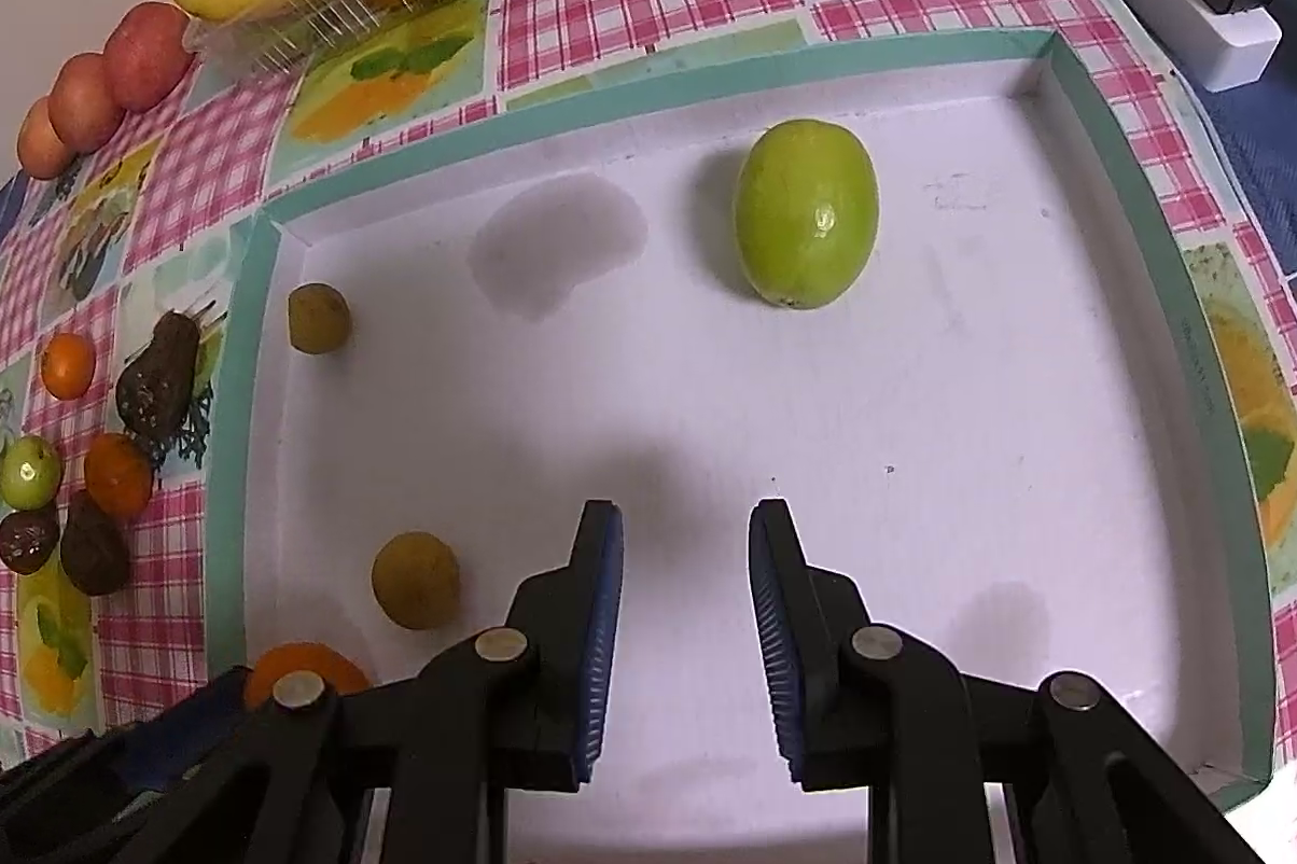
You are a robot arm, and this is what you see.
A gripper closing on the green fruit needs an opening of about 1.5 in.
Looking through the camera, the green fruit is about 6.1 in away.
